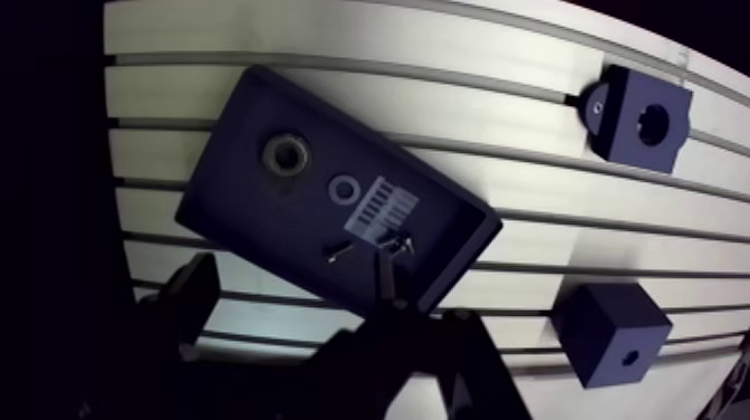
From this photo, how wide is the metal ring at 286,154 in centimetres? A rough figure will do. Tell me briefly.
3 cm
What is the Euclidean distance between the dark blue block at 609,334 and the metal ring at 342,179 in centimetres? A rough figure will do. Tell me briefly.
Estimated: 26 cm.
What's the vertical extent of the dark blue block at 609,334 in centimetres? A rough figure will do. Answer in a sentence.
It stands 7 cm high.
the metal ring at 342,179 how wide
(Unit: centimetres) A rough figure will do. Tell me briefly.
Approximately 2 cm.
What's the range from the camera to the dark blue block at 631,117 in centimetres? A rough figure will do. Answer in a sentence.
The dark blue block at 631,117 sits about 27 cm away.
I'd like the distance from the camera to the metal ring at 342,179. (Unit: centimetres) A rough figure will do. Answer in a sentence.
It's 31 cm away.
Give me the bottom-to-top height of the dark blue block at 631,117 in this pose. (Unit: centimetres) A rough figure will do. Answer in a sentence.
Its top is 3 cm up.
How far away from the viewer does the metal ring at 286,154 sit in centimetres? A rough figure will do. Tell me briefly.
Depth: 30 cm.
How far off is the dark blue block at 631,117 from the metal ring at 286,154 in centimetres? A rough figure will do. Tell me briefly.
Straight line: 26 cm.
